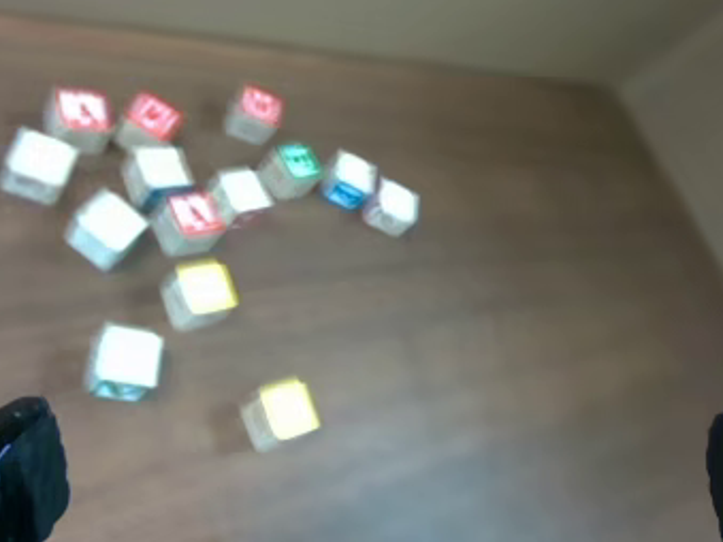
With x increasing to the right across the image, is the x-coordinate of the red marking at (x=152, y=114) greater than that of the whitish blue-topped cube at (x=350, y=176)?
no
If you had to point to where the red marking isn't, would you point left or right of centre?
right
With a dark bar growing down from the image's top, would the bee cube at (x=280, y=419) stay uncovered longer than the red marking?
yes
